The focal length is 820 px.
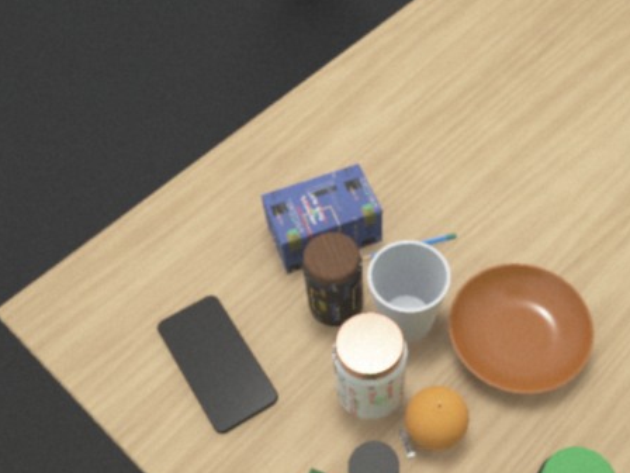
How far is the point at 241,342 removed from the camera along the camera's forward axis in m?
0.89

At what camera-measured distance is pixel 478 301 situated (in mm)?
896

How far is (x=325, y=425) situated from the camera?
0.84m

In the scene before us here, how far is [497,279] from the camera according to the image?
0.90m

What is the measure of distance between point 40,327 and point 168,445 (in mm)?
208

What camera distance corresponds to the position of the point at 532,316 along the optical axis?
0.89 meters

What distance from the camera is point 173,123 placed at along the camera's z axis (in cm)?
222.2

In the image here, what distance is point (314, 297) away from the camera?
860 mm

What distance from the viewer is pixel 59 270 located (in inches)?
38.20

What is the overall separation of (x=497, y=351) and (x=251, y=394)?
26.7 cm

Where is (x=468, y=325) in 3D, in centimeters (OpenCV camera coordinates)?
(16.9, 9.8, 88.3)

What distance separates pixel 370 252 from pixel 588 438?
0.32 meters

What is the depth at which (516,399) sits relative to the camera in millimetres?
843

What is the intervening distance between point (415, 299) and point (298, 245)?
0.14 m

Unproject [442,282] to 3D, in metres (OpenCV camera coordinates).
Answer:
(0.133, 0.048, 0.844)

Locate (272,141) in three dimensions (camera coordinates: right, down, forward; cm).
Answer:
(-5.4, -12.1, 105.7)
